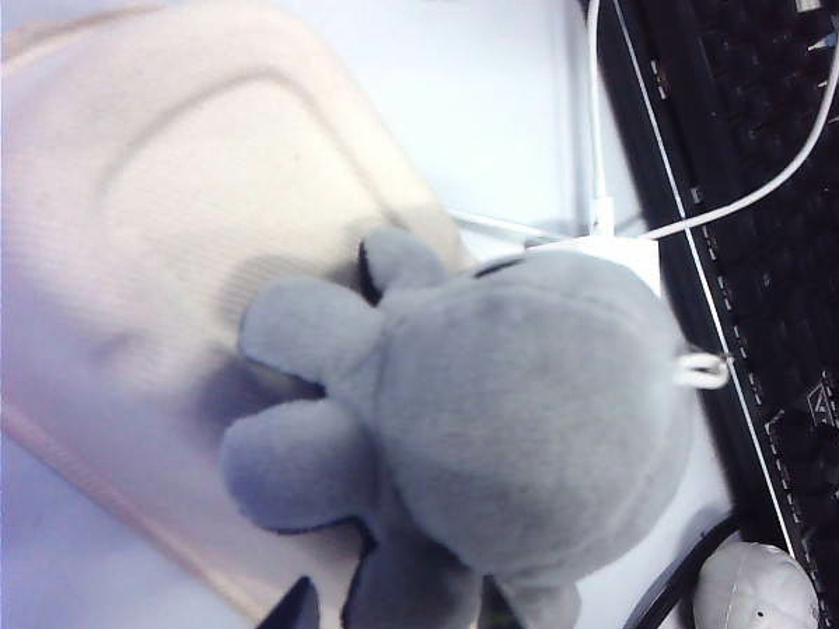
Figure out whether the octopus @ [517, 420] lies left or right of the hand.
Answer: right
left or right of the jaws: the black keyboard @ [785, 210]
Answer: right
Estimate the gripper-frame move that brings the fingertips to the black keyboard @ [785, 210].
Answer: 15.2 cm to the right; 2.1 cm down; 21.5 cm forward.
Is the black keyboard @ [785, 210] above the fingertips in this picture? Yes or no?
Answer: Yes.
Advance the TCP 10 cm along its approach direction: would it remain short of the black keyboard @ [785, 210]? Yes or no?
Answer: Yes.
